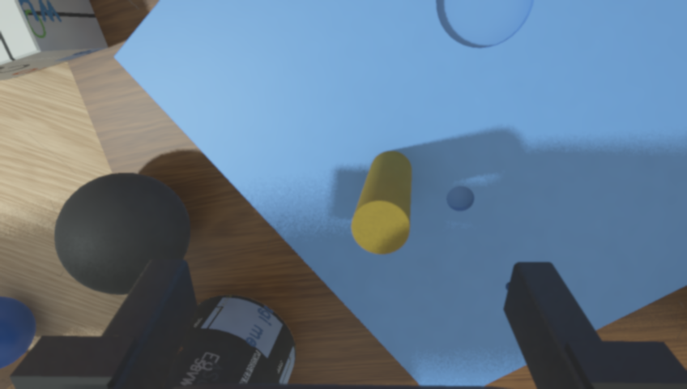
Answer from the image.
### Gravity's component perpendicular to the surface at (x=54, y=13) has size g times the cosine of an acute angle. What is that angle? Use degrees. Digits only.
90

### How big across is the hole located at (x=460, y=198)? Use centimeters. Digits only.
1

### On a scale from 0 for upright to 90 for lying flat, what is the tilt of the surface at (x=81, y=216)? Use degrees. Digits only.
53

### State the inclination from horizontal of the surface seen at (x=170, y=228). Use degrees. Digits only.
77

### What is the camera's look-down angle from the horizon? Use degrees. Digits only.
68

